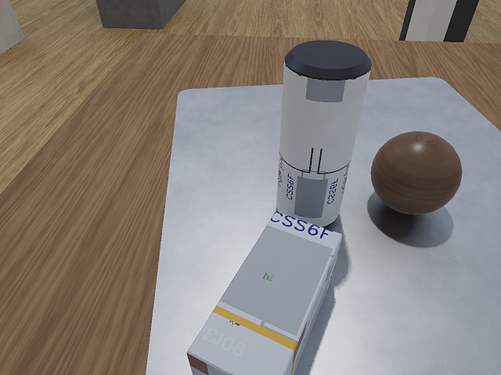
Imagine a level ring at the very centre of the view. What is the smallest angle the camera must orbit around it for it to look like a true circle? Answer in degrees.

48 deg.

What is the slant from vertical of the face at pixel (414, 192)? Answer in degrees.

12 deg.

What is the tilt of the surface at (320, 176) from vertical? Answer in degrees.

0 deg.

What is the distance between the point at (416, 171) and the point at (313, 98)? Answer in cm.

10.4cm.

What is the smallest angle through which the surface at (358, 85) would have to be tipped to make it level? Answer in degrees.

90 deg.

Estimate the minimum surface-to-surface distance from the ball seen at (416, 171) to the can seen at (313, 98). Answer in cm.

2.4cm.

